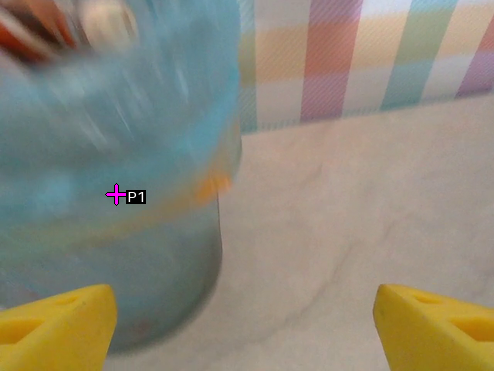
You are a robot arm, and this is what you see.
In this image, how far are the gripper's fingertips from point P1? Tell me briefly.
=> Right now, point P1 is 3.2 inches from the gripper tips.
